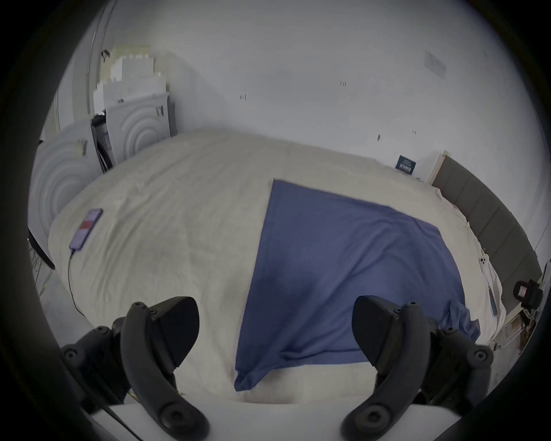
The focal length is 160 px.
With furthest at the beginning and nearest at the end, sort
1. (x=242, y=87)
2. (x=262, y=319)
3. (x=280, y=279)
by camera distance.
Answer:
1. (x=242, y=87)
2. (x=280, y=279)
3. (x=262, y=319)

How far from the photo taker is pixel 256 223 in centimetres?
36.8

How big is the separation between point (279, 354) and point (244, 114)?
1.260 m

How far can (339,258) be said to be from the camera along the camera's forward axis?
1.066 feet

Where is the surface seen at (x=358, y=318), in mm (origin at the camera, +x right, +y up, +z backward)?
(53, -62, -83)

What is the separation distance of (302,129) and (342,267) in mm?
996

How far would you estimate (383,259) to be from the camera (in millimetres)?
331

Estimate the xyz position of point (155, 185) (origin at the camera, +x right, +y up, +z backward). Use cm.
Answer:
(-39.5, 11.5, -42.9)

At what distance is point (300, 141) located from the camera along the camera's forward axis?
1.050m

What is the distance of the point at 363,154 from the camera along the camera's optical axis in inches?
39.63

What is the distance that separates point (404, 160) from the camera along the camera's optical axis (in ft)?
3.072

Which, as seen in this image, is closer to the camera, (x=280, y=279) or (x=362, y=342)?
(x=362, y=342)

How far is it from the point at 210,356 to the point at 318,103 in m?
1.234

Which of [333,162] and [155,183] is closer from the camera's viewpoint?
[155,183]

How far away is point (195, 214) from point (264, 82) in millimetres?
1010

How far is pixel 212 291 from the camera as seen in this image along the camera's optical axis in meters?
0.242

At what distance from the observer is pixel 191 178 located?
0.476 meters

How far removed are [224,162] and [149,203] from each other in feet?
1.048

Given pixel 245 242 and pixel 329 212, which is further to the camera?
pixel 329 212

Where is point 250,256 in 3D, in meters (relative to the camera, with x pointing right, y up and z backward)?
(-0.048, -0.068, -0.305)

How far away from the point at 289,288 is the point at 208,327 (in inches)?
5.85

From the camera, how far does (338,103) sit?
0.826 meters

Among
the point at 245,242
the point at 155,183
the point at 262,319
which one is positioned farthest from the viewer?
the point at 155,183
